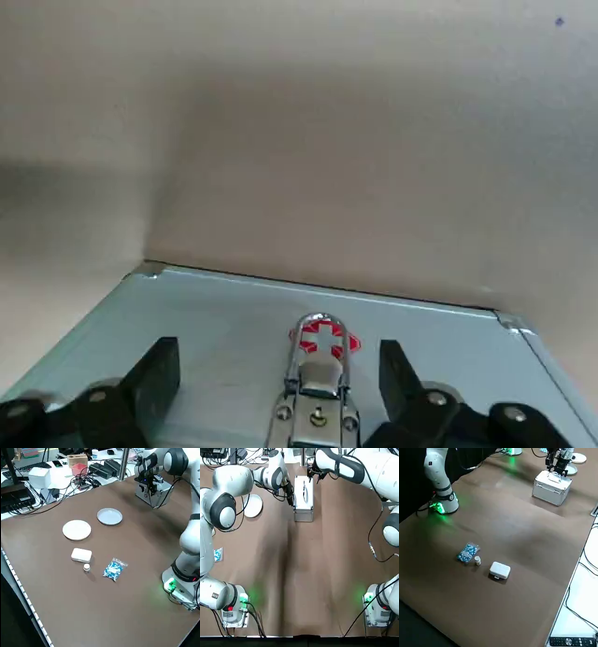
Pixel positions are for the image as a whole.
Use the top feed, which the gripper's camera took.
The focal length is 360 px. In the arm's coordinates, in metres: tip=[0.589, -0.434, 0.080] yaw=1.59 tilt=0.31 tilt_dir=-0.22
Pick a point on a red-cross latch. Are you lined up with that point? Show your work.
Red-cross latch: at (318, 351)
Where the gripper would land: (298, 258)
Error right in the image ~ 0.016 m
Error up in the image ~ -0.007 m
Image right, in the arm's axes = (cos(yaw), sin(yaw)) = (cos(1.59), sin(1.59)) = (-0.019, 1.000)
Image up, in the arm's axes = (-sin(yaw), cos(yaw)) = (-1.000, -0.019)
Move = error right * image right + error up * image up = 0.016 * (-0.019, 1.000) + (-0.007) * (-1.000, -0.019) = (0.007, 0.016) m
New position = tip + move = (0.589, -0.434) + (0.007, 0.016) = (0.596, -0.418) m
Length of the move = sqrt(0.007**2 + 0.016**2) = 0.017 m
Lined up (within 0.02 m)? 0.017 < 0.02, so yes
